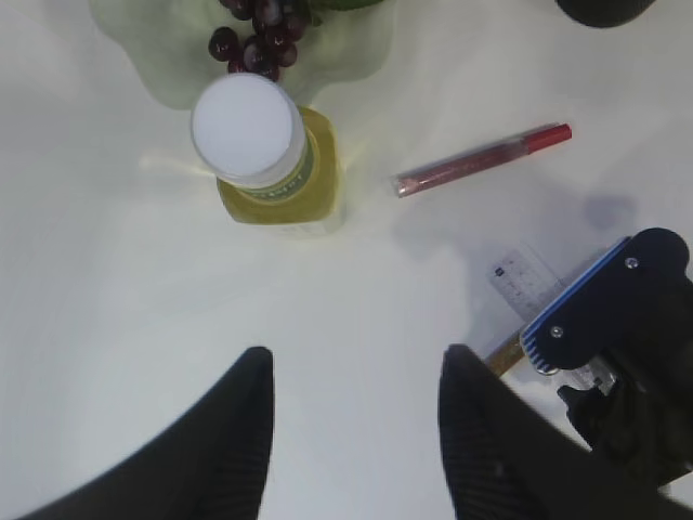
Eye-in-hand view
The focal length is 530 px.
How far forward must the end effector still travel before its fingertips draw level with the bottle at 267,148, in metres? approximately 0.091 m
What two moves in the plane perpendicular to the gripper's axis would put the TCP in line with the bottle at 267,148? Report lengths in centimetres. left by 3.1 cm, then up by 3.5 cm
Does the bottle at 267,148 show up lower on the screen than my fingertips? no
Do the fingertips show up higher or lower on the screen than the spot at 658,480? higher
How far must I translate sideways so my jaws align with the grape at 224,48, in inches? left by 3.5 in
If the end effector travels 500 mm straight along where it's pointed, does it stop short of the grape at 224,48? no
